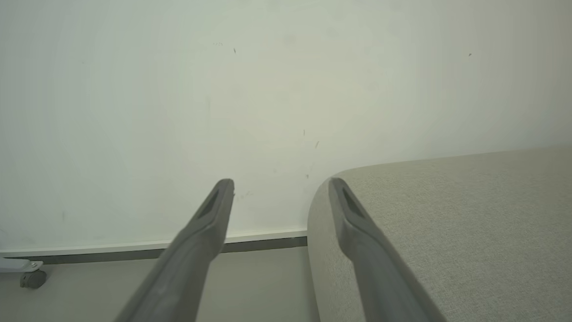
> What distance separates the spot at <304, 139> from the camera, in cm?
63.1 cm
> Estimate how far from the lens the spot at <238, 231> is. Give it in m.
0.737 m
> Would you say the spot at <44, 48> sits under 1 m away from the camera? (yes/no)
Yes
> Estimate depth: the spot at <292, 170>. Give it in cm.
66.3 cm
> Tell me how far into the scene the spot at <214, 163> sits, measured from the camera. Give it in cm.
65.5 cm
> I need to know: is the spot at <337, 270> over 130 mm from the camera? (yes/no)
Yes
